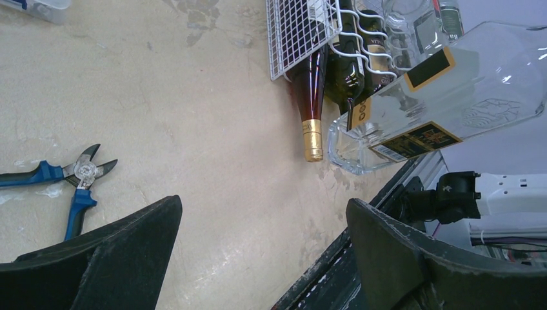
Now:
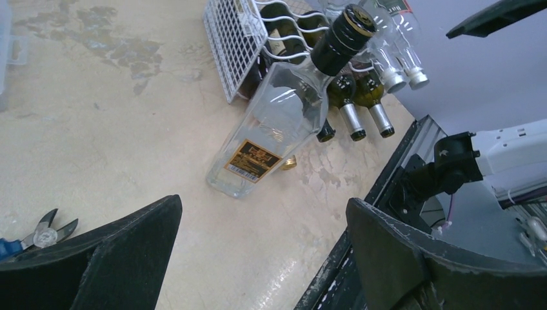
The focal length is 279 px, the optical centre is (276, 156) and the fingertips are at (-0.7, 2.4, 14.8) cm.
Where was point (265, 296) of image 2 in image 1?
[265, 275]
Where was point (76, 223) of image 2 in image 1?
[115, 163]
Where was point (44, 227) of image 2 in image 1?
[86, 159]
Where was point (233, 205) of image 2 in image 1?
[255, 182]
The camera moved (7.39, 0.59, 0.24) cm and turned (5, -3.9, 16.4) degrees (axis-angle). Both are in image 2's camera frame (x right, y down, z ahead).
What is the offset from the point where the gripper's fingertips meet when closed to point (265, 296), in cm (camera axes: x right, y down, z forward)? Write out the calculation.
Same point in image 1: (265, 275)
Lens distortion: small
With the camera's turn undone = (265, 275) rotated by (-5, 3.9, -16.4) degrees = (323, 301)
Parallax in x = 323 − 265 = 58 px
Pixels from centre = 323 − 276 = 47 px
Depth = (focal length × move right − pixels from centre × move ahead) ÷ parallax = (279 × 7.39 − 47 × 0.24) ÷ 58 = (2061.81 − 11.28) ÷ 58 = 2050.53 ÷ 58 = 35.4 cm
Right of the camera ≈ -1.5 cm
Down from the camera ≈ 18.0 cm
Offset = (right, down, depth) − fingertips = (-1.5, 18.0, 35.4) − (-0.7, 2.4, 14.8) = (-0.8, 15.6, 20.6) cm
If I closed now, would that point be between the fingertips? no
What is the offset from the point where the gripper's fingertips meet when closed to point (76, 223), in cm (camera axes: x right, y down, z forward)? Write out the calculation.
Same point in image 1: (115, 163)
Lens distortion: small
With the camera's turn undone = (115, 163) rotated by (-5, 3.9, -16.4) degrees = (149, 228)
Parallax in x = 149 − 76 = 73 px
Pixels from centre = 149 − 276 = -127 px
Depth = (focal length × move right − pixels from centre × move ahead) ÷ parallax = (279 × 7.39 − (-127) × 0.24) ÷ 73 = (2061.81 − (-30.48)) ÷ 73 = 2092.29 ÷ 73 = 28.7 cm
Right of the camera ≈ -20.9 cm
Down from the camera ≈ 6.9 cm
Offset = (right, down, depth) − fingertips = (-20.9, 6.9, 28.7) − (-0.7, 2.4, 14.8) = (-20.2, 4.5, 13.9) cm
If I closed now, would that point be between the fingertips? no
